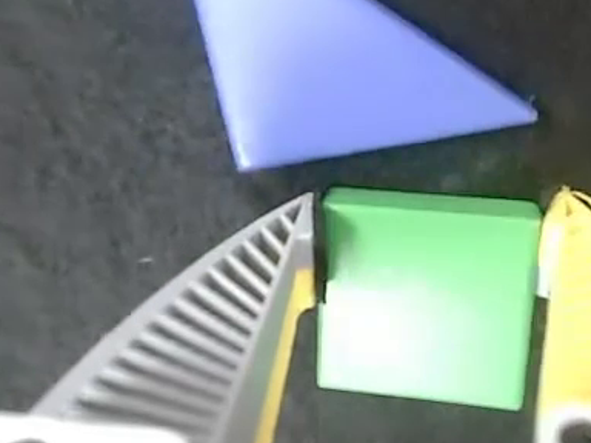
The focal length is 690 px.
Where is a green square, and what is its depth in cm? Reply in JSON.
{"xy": [424, 305], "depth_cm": 11.1}
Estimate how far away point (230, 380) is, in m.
0.085
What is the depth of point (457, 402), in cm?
12.3
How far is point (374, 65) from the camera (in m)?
0.106
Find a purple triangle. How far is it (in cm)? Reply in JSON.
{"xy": [317, 57], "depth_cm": 10.6}
